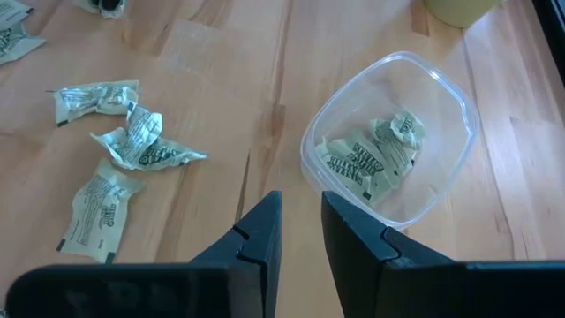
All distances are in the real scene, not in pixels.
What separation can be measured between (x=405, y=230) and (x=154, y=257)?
0.589 ft

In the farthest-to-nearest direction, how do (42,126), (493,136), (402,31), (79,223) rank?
(402,31) → (493,136) → (42,126) → (79,223)

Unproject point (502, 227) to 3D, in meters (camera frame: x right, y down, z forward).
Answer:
(0.190, 0.060, 0.244)

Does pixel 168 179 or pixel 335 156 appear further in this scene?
pixel 335 156

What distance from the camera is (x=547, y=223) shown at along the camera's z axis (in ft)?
0.84

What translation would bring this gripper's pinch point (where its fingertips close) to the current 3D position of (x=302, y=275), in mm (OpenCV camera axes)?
(4, 60, 82)

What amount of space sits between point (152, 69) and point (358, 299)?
22.3 centimetres

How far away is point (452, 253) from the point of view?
22.3 cm

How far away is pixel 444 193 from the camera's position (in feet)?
0.80

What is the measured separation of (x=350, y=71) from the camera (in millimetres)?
276

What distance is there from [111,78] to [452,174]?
288 millimetres

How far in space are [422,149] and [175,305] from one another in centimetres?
26.2

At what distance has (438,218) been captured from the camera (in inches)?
9.16

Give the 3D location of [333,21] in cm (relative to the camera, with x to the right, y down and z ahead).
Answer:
(5.5, -14.1, 29.9)

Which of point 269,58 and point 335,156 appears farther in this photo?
point 269,58

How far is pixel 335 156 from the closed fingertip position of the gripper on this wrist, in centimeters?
12.0

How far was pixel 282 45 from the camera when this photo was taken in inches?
10.62

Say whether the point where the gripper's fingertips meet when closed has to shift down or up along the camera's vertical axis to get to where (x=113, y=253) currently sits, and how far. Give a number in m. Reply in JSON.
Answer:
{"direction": "down", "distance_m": 0.038}

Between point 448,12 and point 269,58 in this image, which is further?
point 448,12

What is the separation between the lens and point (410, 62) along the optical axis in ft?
0.78

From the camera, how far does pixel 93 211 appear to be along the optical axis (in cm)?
16.7

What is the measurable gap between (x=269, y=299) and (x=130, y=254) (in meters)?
0.14

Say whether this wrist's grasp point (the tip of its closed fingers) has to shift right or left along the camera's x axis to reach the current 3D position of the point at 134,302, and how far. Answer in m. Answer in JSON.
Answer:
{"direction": "left", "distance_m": 0.029}

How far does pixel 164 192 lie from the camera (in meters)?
0.19

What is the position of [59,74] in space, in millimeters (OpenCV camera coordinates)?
(-161, -60, 208)

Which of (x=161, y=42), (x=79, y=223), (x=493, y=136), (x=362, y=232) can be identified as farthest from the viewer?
(x=493, y=136)
